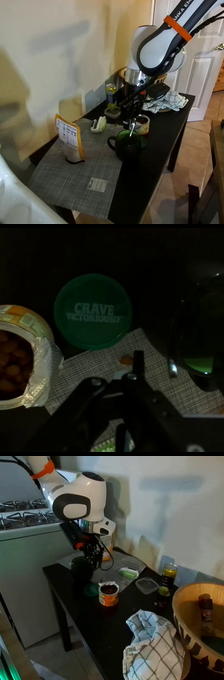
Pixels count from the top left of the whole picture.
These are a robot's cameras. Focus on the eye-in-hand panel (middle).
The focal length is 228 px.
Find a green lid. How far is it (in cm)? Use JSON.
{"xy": [93, 312], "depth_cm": 25.4}
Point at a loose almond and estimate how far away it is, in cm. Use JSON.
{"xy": [126, 360], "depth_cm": 28.6}
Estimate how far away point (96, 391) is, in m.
0.110
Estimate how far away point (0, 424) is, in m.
0.281
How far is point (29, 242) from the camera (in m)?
0.221
